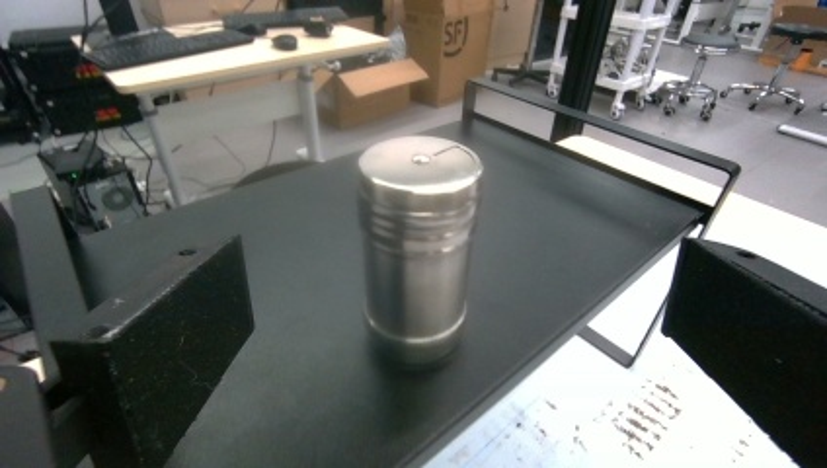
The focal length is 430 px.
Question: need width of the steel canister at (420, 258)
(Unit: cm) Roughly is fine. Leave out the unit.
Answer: 3

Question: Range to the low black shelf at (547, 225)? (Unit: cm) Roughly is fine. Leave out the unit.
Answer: 25

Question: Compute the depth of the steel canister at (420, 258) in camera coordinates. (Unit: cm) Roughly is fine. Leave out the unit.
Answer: 13

